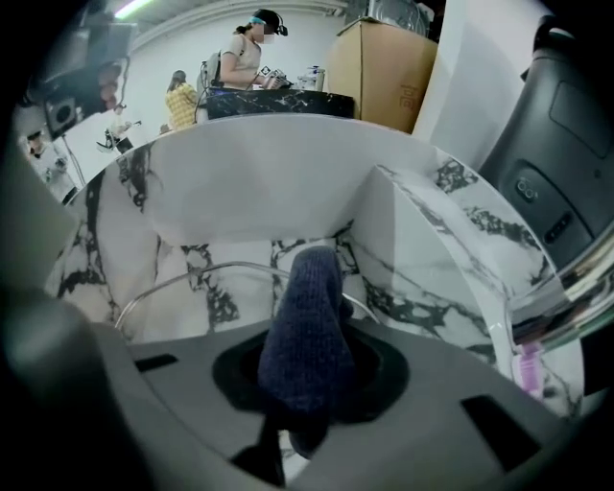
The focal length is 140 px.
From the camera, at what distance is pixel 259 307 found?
0.529ft

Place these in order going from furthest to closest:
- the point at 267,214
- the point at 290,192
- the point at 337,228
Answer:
1. the point at 337,228
2. the point at 267,214
3. the point at 290,192

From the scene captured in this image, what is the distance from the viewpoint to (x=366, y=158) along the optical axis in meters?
0.138

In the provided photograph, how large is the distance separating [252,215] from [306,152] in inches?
4.03

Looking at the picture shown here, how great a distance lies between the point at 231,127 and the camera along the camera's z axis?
0.096 meters

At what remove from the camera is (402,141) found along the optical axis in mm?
121

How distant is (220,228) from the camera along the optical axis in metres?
0.188

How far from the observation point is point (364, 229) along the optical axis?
0.187 m

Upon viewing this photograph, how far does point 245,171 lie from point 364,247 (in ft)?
0.564

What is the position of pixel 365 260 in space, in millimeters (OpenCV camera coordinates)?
(74, 21, 190)

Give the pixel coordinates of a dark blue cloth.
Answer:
(307, 327)

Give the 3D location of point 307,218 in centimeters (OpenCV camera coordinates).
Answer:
(-0.5, -3.7, 19.9)

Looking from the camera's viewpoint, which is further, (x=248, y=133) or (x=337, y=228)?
(x=337, y=228)

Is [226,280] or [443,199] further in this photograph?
[226,280]

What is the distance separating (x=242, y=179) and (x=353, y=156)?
121 millimetres

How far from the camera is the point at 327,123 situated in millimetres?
107

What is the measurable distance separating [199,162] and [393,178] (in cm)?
19.7

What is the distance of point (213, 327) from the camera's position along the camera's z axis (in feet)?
0.452
